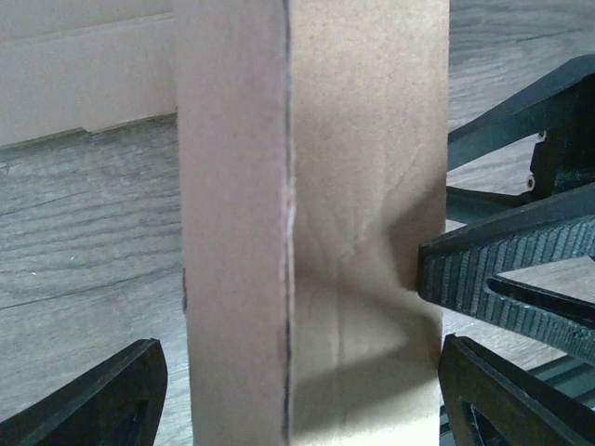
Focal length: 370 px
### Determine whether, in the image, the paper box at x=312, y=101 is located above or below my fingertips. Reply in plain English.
The paper box at x=312, y=101 appears above the fingertips in the image.

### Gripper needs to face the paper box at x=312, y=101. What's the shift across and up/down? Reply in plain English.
0.2 cm right and 6.3 cm up to line up with the paper box at x=312, y=101.

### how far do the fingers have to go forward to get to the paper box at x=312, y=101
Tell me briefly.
Approximately 0.5 cm.

